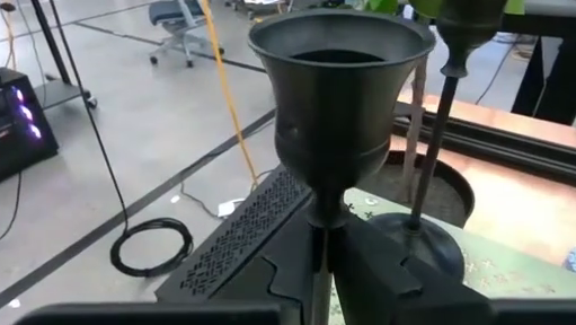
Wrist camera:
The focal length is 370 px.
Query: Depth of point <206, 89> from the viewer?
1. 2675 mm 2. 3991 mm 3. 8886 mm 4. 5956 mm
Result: 1
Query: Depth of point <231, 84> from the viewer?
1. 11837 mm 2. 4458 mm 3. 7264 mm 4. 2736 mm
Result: 4
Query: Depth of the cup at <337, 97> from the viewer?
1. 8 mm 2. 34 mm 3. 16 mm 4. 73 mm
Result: 4
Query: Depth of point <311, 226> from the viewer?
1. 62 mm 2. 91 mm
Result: 2
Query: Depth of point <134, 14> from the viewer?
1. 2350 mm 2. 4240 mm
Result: 2
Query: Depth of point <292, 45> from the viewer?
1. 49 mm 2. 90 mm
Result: 2
